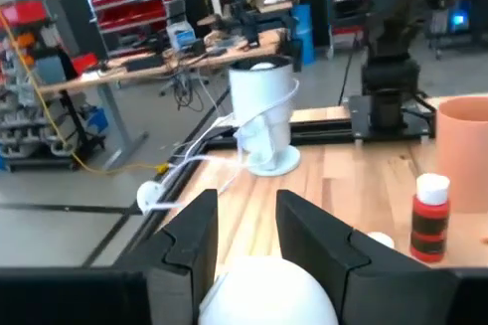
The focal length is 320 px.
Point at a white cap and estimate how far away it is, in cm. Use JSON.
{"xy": [431, 183], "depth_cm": 31.7}
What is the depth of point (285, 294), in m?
0.07
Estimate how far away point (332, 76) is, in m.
3.47
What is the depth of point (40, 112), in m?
2.62
